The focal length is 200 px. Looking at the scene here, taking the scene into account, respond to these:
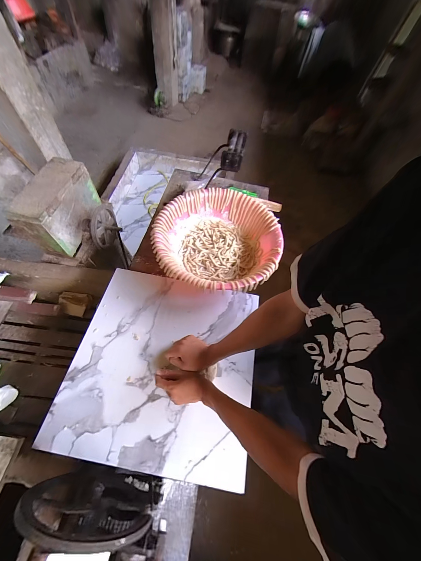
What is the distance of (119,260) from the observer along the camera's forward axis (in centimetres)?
111.7

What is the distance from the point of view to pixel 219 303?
669 mm

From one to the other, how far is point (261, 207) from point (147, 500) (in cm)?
98.3

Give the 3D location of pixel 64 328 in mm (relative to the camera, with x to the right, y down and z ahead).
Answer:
(-696, 231, 964)

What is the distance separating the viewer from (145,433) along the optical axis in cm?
49.2

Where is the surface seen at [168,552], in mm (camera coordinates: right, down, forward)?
(-112, 734, 545)

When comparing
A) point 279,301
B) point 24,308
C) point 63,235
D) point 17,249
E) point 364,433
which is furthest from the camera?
point 17,249

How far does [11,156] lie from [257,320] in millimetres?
1917

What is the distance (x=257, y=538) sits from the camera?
3.316 ft

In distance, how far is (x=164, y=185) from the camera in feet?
7.45

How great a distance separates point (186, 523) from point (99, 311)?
662 millimetres

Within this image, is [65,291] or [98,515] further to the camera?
[65,291]

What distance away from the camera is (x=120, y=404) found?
1.685ft

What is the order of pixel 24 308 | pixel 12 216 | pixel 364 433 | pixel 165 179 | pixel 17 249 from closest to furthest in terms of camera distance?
1. pixel 364 433
2. pixel 12 216
3. pixel 24 308
4. pixel 17 249
5. pixel 165 179

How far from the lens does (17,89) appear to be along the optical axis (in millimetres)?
1142

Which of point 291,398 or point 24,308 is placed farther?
point 24,308

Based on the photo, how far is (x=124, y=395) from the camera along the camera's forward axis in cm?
52.4

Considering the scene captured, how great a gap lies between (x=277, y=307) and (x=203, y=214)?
1.817ft

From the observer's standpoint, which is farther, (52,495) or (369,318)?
(52,495)

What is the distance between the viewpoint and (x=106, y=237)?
1020 millimetres

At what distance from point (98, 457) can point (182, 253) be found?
59.9cm

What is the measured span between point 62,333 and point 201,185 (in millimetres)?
922

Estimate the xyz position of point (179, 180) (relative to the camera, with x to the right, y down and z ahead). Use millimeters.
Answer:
(-148, -478, 966)
